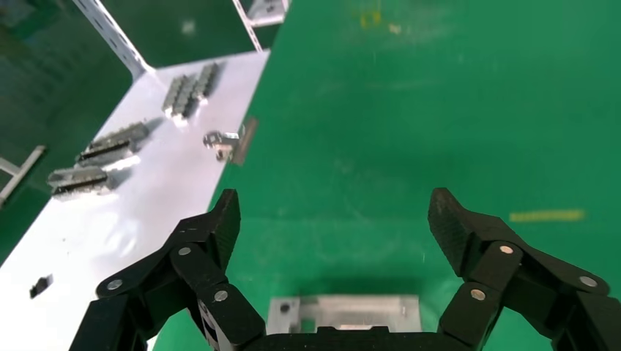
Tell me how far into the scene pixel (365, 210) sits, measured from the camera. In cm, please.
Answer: 30.2 cm
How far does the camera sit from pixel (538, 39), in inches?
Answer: 14.8 in
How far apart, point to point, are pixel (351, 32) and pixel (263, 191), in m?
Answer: 0.296 m
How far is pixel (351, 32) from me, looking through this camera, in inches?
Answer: 19.0 in
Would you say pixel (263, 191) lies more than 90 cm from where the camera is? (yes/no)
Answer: no
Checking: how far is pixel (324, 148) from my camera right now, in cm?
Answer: 36.2 cm
